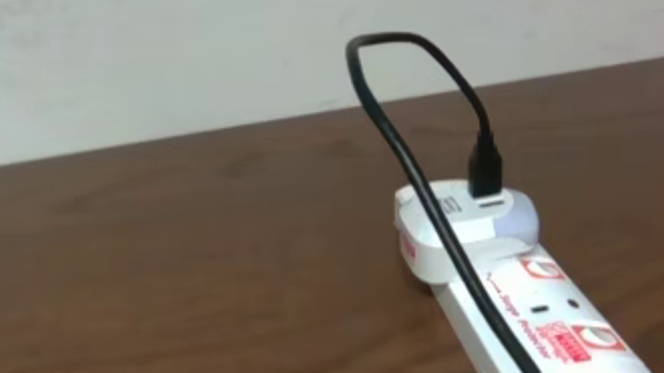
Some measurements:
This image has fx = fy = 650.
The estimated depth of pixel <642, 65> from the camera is 65.7 centimeters.
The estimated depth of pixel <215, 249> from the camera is 43.8 centimeters.
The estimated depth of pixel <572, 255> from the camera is 40.3 centimeters.
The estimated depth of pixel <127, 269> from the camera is 42.5 centimeters.
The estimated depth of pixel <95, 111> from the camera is 59.0 centimeters.
